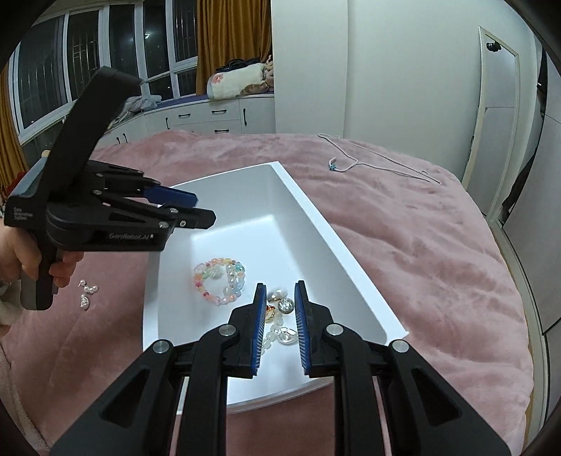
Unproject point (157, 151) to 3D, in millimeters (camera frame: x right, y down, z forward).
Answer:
(-395, -262, 578)

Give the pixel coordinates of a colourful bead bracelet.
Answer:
(219,281)

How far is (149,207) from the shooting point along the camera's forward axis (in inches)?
5.08

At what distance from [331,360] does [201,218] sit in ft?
0.513

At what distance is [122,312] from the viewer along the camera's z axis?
0.228m

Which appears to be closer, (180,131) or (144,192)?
(144,192)

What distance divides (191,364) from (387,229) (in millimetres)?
326

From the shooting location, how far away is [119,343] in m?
0.195

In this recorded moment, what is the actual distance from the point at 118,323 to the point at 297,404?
0.822 ft

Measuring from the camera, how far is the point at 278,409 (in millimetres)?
154

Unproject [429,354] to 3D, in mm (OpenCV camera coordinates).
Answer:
(165, 135, 167)

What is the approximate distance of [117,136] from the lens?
1.335 metres

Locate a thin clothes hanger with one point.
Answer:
(372, 158)

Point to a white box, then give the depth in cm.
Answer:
(309, 207), 22.8 cm

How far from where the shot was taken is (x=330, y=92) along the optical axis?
0.910 m

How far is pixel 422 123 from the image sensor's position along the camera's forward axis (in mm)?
892

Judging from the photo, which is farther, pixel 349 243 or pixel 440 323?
pixel 349 243

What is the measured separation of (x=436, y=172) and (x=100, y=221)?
666mm

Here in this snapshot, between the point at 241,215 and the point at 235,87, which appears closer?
the point at 241,215

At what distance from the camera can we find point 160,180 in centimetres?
45.5
